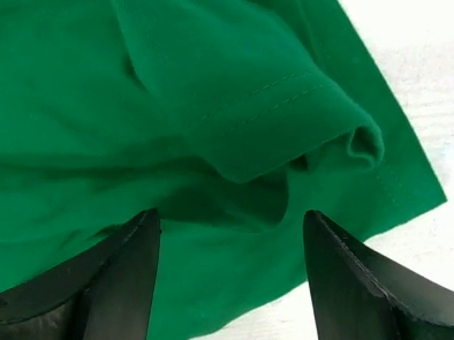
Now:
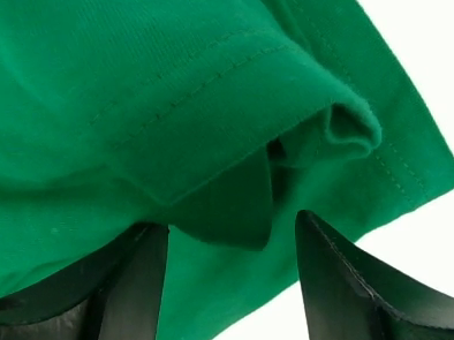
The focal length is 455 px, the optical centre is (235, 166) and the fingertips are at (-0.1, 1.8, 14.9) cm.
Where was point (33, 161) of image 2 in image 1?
[107, 150]
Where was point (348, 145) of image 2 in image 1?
[359, 160]
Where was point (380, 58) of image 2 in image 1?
[385, 99]
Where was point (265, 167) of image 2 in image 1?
[286, 173]
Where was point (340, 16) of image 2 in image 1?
[356, 65]
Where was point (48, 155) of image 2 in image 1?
[120, 145]
